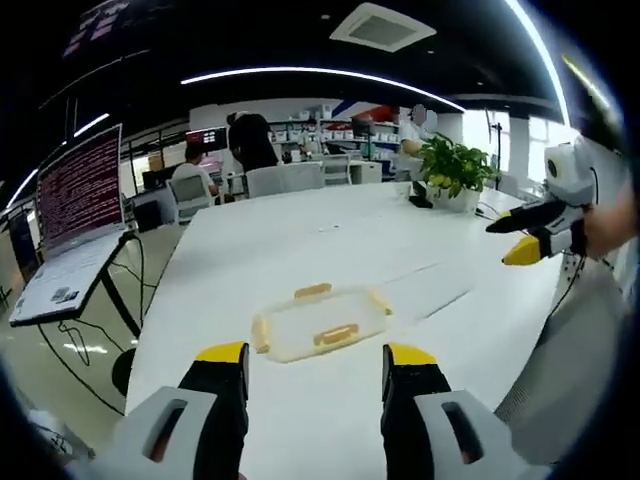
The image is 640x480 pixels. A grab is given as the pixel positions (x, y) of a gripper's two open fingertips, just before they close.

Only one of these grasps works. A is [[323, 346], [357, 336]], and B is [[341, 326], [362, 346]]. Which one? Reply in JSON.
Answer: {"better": "B", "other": "too_narrow"}

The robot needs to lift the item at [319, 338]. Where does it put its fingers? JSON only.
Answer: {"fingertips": [[309, 351], [363, 333]]}

